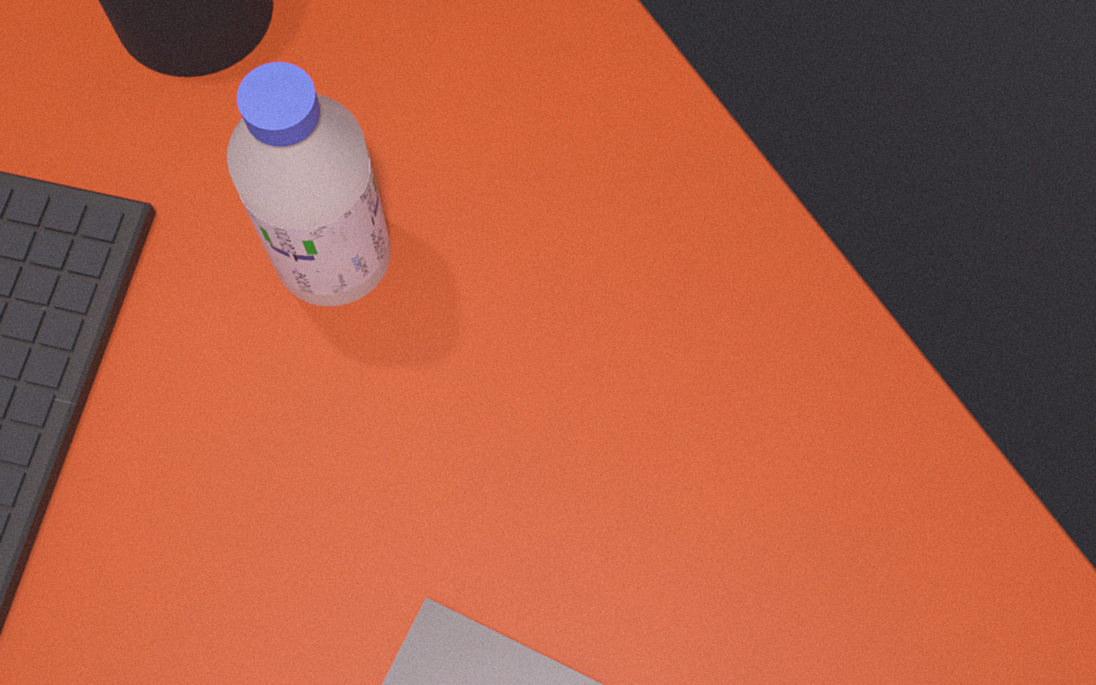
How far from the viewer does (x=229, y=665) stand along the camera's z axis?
55.8 centimetres

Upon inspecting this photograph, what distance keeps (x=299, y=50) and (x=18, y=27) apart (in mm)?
149

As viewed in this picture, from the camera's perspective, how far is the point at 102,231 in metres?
0.61

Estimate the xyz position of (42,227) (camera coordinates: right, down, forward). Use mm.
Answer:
(-246, -56, 614)

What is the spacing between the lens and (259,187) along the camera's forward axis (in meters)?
0.51

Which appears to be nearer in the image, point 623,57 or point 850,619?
point 850,619

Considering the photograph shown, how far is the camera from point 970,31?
2.809 ft

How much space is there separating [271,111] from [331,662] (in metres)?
0.24

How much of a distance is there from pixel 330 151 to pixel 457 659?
0.744ft

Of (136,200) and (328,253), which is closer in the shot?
(328,253)

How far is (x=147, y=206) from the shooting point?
2.033 feet

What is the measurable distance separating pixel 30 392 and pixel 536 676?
26.5cm

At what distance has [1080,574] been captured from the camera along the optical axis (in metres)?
0.58

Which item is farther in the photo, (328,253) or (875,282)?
(875,282)

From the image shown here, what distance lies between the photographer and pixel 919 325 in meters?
1.15

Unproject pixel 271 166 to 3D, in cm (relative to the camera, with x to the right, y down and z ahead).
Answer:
(-11.0, -7.0, 50.5)

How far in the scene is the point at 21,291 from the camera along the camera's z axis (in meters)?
0.60
